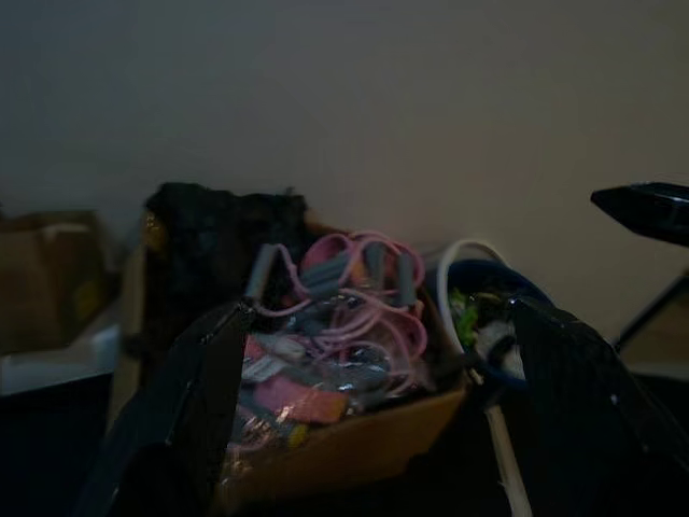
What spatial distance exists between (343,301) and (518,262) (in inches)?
19.78

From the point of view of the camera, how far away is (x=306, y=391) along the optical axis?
0.547 m

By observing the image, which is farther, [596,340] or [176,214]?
[176,214]

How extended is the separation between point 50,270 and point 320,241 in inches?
17.78

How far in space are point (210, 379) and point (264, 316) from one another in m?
0.637

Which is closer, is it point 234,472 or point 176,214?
point 234,472

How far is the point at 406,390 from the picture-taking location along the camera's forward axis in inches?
26.28

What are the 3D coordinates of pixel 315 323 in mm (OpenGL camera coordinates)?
(-52, -108, -713)

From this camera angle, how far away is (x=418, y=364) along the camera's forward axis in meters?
0.693

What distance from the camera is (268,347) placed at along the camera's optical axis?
66.5cm

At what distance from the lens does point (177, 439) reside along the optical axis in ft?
0.217

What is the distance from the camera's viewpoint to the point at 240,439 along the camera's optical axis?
1.741 ft

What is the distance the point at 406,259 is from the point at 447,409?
26.4 cm

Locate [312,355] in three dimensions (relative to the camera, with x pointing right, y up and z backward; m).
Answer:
(-0.054, -0.152, -0.676)

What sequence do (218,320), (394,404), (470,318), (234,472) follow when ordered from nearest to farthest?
(218,320), (234,472), (394,404), (470,318)

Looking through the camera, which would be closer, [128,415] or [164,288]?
[128,415]

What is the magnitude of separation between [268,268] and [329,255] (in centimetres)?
11.2

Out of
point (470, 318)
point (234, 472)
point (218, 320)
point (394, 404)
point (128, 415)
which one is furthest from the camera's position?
point (470, 318)

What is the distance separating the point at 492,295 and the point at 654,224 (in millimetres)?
724

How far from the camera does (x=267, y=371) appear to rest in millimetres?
551

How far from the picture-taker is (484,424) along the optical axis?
1005mm

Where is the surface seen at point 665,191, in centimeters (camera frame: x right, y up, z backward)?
(15.4, 3.2, -21.1)

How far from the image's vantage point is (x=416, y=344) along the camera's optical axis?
2.495 feet
